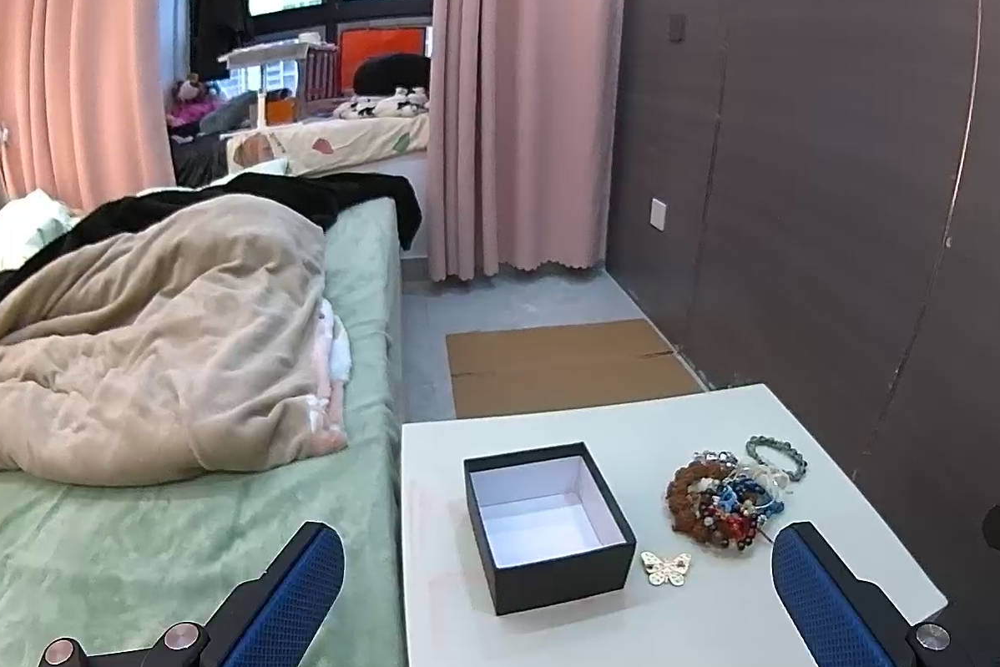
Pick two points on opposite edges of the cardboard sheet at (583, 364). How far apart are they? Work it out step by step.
Physical span ≈ 66.5 cm
Opposite edges: (451, 376), (676, 356)
Span in the image = √((676 - 451)² + (376 - 356)²) = 226 px
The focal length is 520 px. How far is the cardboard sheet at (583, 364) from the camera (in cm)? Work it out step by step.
Depth = focal length · physical span / span in the image = 520 · 66.5 / 226 = 153.0 cm
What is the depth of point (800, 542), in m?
0.09
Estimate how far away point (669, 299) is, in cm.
157.5
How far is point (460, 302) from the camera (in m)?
1.79
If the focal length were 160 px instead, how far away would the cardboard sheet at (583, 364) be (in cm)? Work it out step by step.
Depth = focal length · physical span / span in the image = 160 · 66.5 / 226 = 47.1 cm
